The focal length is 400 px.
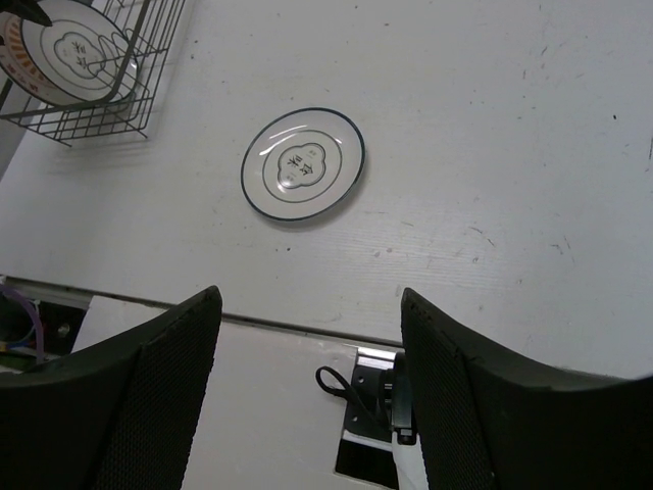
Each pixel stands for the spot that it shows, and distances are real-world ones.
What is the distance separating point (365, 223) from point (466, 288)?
146 millimetres

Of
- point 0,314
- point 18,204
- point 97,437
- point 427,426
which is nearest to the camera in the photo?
point 97,437

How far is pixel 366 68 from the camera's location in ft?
1.949

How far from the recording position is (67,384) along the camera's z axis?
0.060m

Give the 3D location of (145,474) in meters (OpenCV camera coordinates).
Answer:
(-0.040, 0.049, 0.086)

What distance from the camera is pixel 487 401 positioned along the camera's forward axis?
0.233 feet

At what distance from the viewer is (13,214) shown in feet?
2.369

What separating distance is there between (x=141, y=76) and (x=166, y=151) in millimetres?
209

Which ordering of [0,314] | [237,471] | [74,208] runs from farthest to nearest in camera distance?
1. [74,208]
2. [0,314]
3. [237,471]

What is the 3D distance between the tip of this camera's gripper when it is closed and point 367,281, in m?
0.336

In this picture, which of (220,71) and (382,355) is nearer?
(382,355)

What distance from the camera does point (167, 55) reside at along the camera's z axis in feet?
2.460

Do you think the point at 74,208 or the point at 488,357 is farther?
the point at 74,208

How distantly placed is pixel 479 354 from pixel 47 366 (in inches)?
3.37

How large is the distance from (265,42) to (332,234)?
391mm

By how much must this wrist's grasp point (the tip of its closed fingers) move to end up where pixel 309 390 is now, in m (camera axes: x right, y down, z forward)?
(-0.013, 0.141, 0.302)

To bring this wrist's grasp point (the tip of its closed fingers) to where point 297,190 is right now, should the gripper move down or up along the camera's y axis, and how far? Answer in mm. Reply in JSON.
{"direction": "up", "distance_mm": 99}

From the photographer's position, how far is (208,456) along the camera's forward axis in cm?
45.8

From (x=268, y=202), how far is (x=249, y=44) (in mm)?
332

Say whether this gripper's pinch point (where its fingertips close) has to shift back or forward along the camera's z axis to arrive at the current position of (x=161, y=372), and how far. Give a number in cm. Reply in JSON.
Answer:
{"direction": "back", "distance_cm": 5.6}

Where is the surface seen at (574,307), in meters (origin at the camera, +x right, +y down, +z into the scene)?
(0.254, 0.058, 0.405)

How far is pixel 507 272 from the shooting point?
437 mm

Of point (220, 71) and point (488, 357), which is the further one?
point (220, 71)

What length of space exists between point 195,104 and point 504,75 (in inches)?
19.06

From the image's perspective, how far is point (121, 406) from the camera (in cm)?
7.5

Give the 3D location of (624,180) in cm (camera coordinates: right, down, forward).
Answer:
(32.7, -7.8, 43.3)

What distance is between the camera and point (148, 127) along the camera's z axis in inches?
27.32
